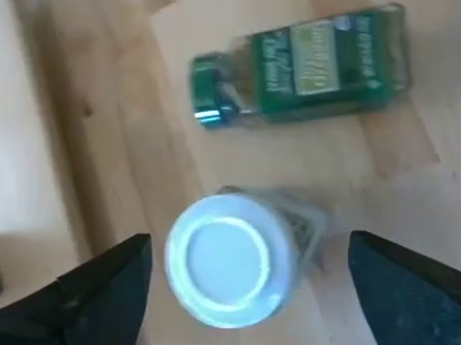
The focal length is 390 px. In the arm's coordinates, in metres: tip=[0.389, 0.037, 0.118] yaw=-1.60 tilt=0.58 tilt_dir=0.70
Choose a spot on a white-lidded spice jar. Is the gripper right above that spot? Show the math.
White-lidded spice jar: at (247, 234)
Where the gripper would land: (268, 243)
Gap right in the image ≈ -0.007 m
Gap up in the image ≈ 0.003 m
Image right, in the arm's axes = (cos(yaw), sin(yaw)) = (cos(-1.60), sin(-1.60)) = (-0.029, -1.000)
Image up, in the arm's axes = (-sin(yaw), cos(yaw)) = (1.000, -0.029)
Move = gap right * image right + gap up * image up = -0.007 * (-0.029, -1.000) + 0.003 * (1.000, -0.029) = (0.003, 0.007) m
Goal = tip + move = (0.389, 0.037) + (0.003, 0.007) = (0.392, 0.044) m
Distance to move = sqrt(0.003^2 + 0.007^2) = 0.008 m
Lined up (within 0.02 m)? 0.008 < 0.02, so yes
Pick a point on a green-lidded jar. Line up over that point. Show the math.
Green-lidded jar: at (322, 68)
Where the gripper would land: (268, 243)
Gap right in the image ≈ 0.009 m
Gap up in the image ≈ 0.077 m
Image right, in the arm's axes = (cos(yaw), sin(yaw)) = (cos(-1.60), sin(-1.60)) = (-0.029, -1.000)
Image up, in the arm's axes = (-sin(yaw), cos(yaw)) = (1.000, -0.029)
Move = gap right * image right + gap up * image up = 0.009 * (-0.029, -1.000) + 0.077 * (1.000, -0.029) = (0.077, -0.011) m
Goal = tip + move = (0.389, 0.037) + (0.077, -0.011) = (0.466, 0.026) m
Distance to move = sqrt(0.077^2 + (-0.011)^2) = 0.078 m
Lined up to begin with (within 0.02 m)? 0.078 >= 0.02, so no
